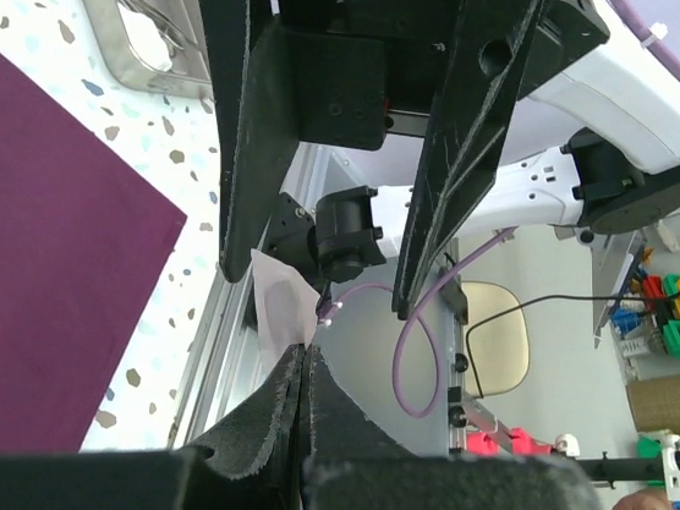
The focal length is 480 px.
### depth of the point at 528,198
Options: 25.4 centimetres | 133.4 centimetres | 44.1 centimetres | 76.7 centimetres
44.1 centimetres

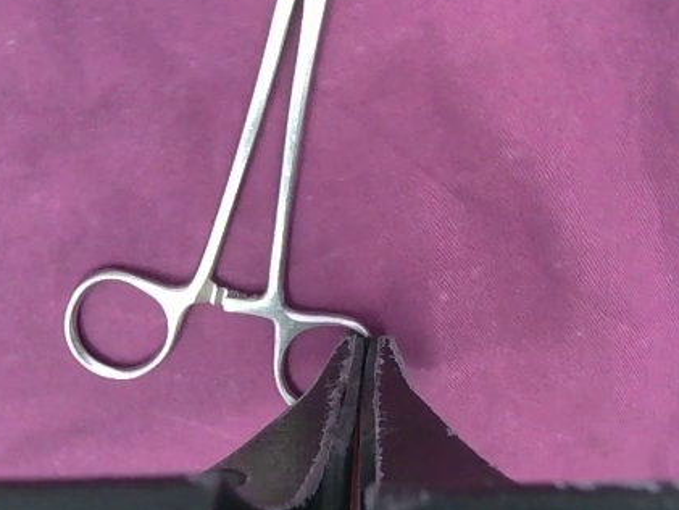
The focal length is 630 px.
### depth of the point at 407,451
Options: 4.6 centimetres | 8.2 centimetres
8.2 centimetres

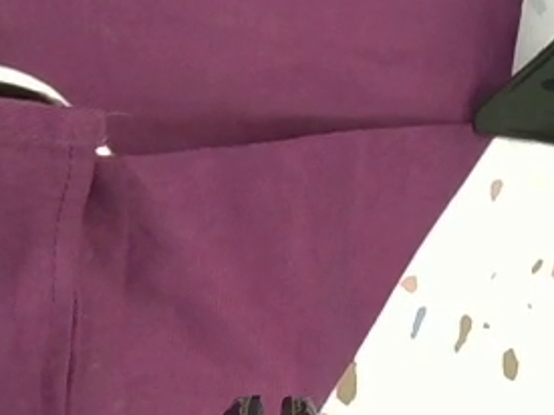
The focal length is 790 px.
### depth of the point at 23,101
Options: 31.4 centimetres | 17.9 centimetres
17.9 centimetres

